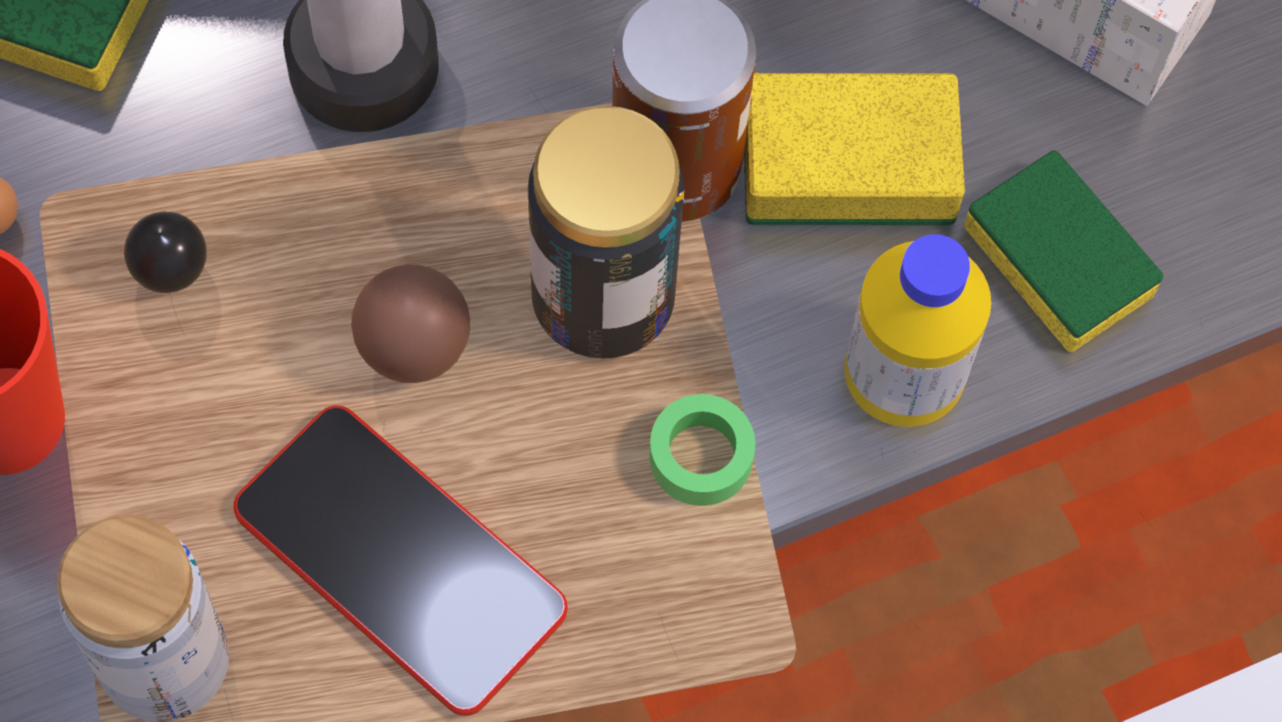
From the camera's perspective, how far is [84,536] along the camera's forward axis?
1.122 m

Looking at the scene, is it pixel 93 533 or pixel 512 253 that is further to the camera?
pixel 512 253

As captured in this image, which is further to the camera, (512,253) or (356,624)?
(512,253)

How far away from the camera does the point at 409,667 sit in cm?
122.6

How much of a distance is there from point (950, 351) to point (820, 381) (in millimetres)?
102

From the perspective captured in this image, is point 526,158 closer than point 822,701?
Yes

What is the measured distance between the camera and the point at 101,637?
43.59 inches

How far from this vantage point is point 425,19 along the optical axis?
1329 millimetres

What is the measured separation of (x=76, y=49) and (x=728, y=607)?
0.427 meters

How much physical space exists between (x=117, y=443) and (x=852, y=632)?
102.2 cm

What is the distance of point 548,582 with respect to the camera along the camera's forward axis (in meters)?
1.244

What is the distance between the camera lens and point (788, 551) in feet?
7.256

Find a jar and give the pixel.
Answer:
[604,231]

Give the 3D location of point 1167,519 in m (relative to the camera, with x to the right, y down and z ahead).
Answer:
(0.442, 0.133, 2.230)

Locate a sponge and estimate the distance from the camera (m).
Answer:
(1062,250), 1.299 m

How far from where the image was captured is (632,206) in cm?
117.5

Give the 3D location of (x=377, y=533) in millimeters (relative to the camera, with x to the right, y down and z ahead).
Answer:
(-124, 81, 1251)

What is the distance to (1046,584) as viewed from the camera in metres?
2.206

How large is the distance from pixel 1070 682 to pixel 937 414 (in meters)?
0.946
